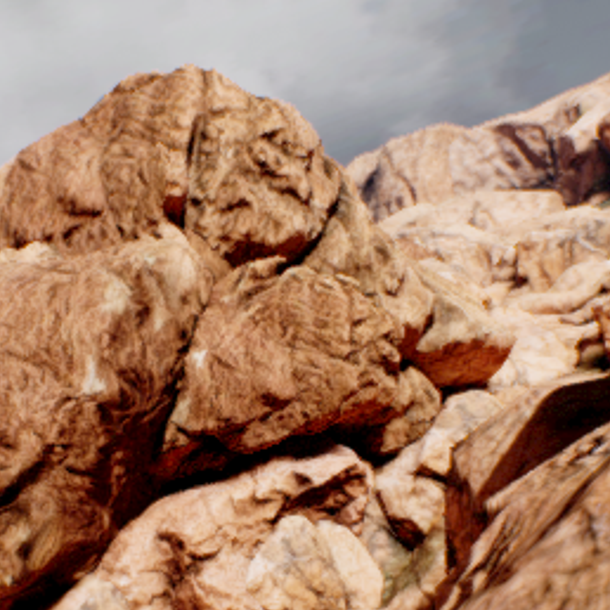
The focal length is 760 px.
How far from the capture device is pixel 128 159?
44646 millimetres

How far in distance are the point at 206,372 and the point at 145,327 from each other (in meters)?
4.27

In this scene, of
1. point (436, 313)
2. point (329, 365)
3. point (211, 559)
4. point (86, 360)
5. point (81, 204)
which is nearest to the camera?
point (86, 360)

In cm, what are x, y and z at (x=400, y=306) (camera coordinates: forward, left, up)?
(4680, -544, -38)

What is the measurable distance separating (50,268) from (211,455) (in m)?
13.6

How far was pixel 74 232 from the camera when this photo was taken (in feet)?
149

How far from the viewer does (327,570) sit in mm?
40790

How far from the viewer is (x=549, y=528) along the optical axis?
9870 millimetres

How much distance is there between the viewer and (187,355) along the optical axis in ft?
135

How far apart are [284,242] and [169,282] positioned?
26.4 ft

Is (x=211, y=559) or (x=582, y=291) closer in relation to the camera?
(x=211, y=559)

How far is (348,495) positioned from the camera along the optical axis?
4502cm

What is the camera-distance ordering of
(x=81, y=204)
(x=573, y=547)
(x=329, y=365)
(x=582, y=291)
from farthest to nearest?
1. (x=582, y=291)
2. (x=81, y=204)
3. (x=329, y=365)
4. (x=573, y=547)

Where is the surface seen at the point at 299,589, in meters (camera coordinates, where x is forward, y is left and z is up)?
(39.11, 0.38, -15.40)

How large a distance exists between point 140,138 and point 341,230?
1331 centimetres

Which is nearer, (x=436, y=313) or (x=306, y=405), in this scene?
(x=306, y=405)

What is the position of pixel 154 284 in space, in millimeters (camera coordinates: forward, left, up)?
(39122, 7930, 886)

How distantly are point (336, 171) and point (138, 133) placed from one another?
1253 centimetres

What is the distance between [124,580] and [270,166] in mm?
24866

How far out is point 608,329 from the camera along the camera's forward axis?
2146 inches

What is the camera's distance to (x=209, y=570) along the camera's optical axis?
37026 millimetres

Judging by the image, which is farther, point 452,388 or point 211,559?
point 452,388

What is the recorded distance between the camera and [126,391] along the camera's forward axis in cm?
3485
